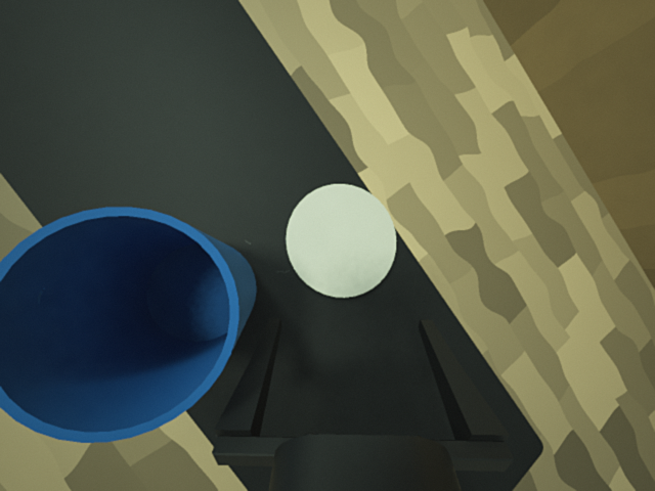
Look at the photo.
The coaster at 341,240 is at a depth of 19.9 cm.
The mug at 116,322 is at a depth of 13.1 cm.
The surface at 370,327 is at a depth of 20.2 cm.
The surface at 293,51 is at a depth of 20.9 cm.
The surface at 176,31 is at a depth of 19.0 cm.
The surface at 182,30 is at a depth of 19.1 cm.
